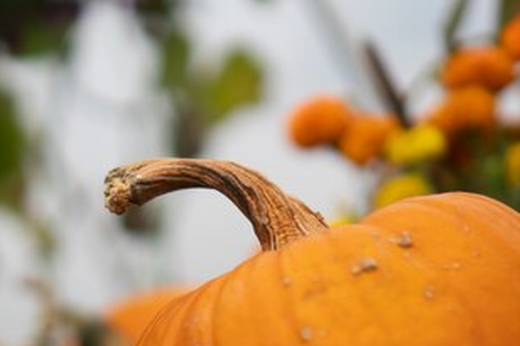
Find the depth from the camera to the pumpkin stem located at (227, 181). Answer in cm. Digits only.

88.1

